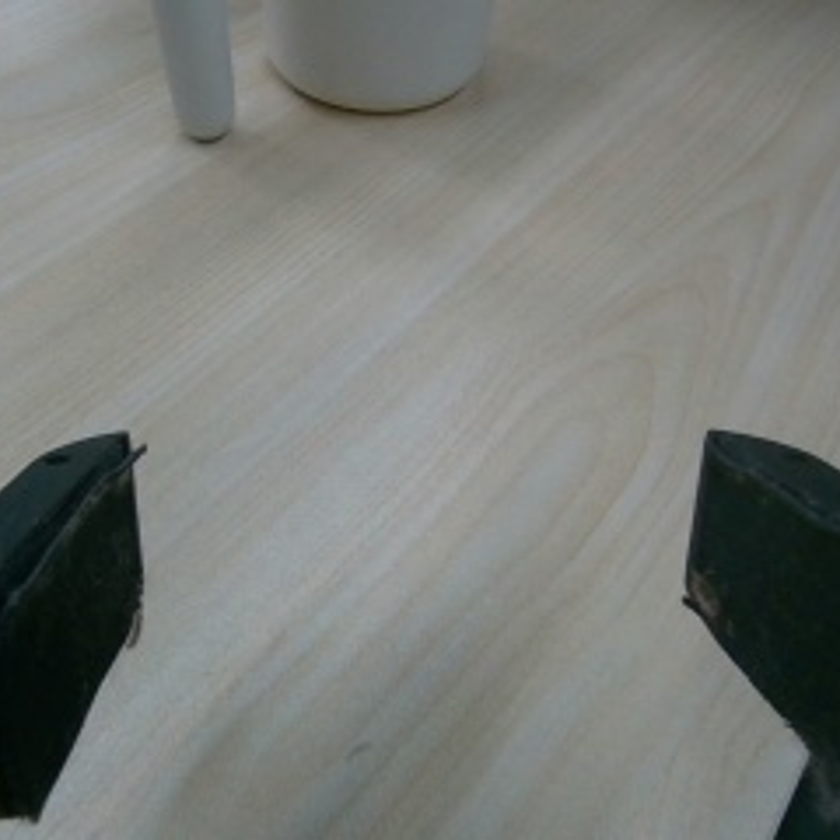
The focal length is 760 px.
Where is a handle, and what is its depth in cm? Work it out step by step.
Position in the image: (211, 96)
Opposite edges: (165, 73), (228, 66)
Span in the image = √((228 − 165)² + (73 − 66)²) = 63 px
Physical span ≈ 1.7 cm
Distance from the camera = focal length × physical span ÷ span in the image = 760 × 1.7 ÷ 63 = 20.5 cm
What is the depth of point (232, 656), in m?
0.134
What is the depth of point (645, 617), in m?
0.141
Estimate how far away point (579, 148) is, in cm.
22.7
